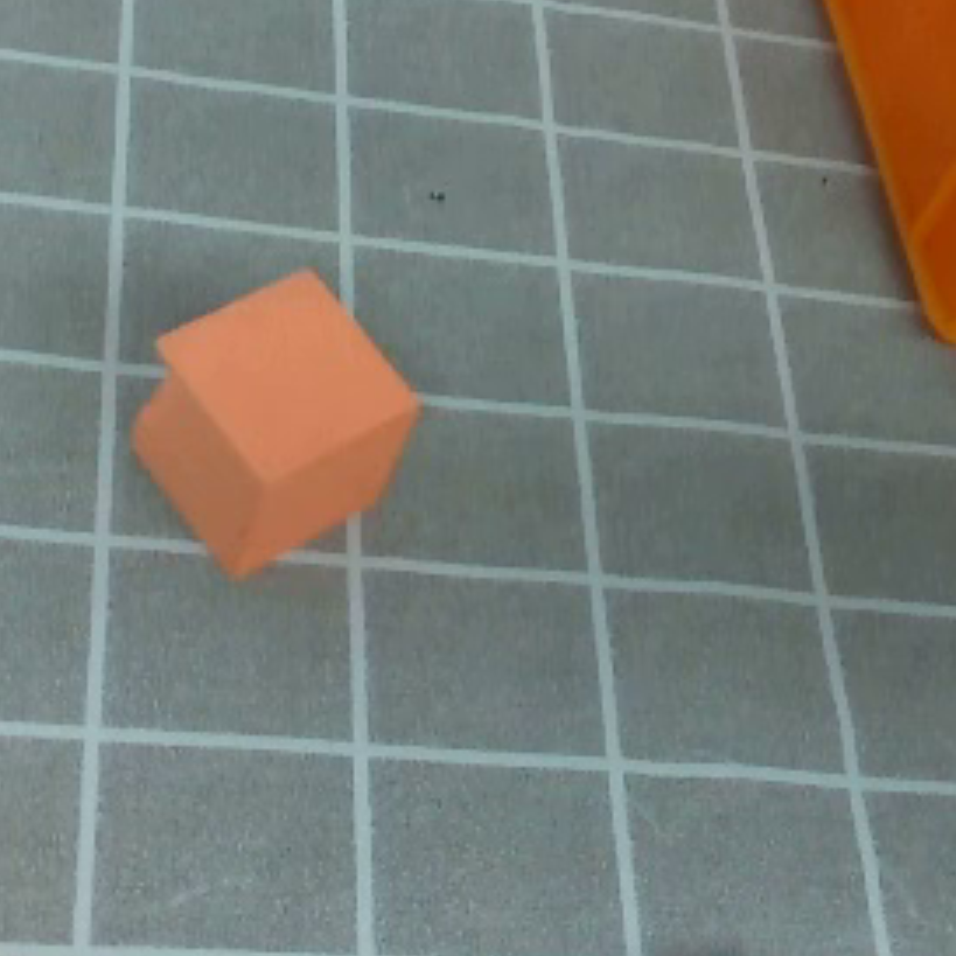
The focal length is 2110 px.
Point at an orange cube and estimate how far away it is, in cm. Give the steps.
Pixel: (271, 432)
Opposite edges: (169, 493), (371, 342)
Span in pixels = sqrt((371 - 169)^2 + (493 - 342)^2) = 252 px
True span ≈ 4.9 cm
Depth = focal length * true span / span in pixels = 2110 * 4.9 / 252 = 41.0 cm
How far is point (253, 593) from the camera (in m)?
0.40
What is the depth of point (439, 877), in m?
0.38
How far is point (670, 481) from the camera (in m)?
0.44
